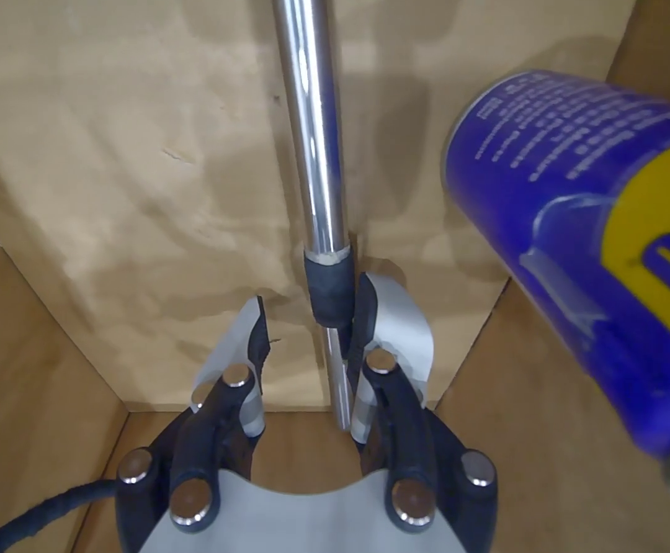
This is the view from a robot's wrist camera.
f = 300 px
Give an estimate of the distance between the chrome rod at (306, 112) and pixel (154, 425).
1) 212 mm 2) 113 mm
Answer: 1
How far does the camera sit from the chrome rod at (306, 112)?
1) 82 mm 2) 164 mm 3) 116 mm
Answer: 1
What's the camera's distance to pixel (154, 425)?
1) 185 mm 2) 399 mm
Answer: 1
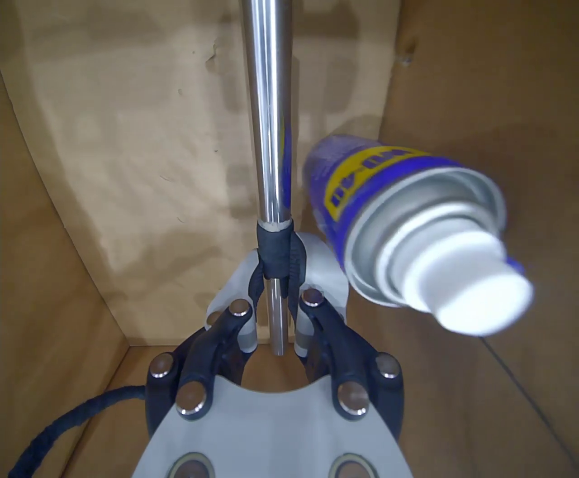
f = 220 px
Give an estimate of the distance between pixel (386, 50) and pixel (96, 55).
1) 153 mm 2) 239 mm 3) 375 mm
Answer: 1
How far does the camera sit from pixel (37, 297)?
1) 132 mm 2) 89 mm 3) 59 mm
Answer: 1
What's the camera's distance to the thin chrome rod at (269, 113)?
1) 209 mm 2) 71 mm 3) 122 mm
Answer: 2
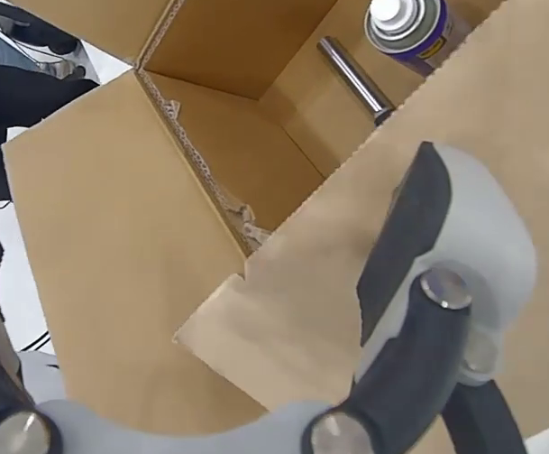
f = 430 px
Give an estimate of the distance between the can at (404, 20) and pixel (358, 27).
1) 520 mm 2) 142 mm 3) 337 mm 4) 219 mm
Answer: 2
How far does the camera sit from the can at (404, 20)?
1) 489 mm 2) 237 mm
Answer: 2
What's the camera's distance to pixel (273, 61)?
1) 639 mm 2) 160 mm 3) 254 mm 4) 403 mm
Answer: 4
